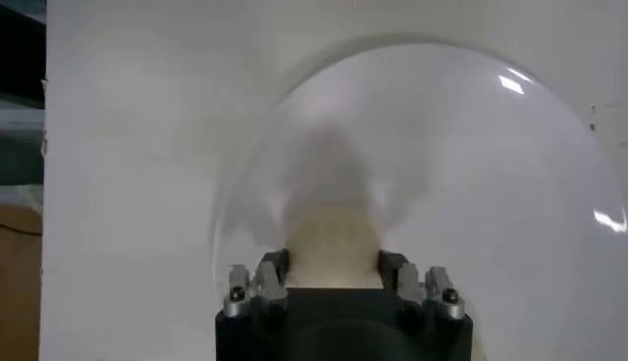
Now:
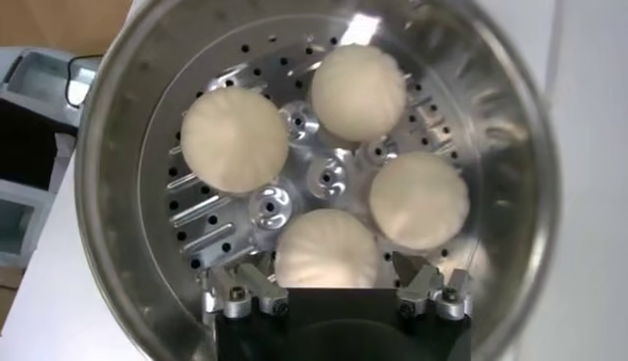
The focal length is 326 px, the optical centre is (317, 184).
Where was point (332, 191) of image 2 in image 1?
out of view
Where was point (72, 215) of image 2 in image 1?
out of view
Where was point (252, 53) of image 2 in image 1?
out of view
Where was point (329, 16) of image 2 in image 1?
out of view
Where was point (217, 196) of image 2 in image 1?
out of view
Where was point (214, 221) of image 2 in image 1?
out of view
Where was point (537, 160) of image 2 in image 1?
out of view
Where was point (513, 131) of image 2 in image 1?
out of view
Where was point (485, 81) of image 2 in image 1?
out of view
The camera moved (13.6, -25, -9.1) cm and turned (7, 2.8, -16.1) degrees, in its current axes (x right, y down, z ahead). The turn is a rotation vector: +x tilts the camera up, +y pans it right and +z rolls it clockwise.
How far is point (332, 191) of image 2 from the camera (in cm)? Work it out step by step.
Same point in image 1: out of view, so can't triangulate
Depth by eye ~ 25.2 cm
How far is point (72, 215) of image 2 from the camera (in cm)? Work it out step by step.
Same point in image 1: out of view, so can't triangulate
Depth by eye ~ 35.9 cm
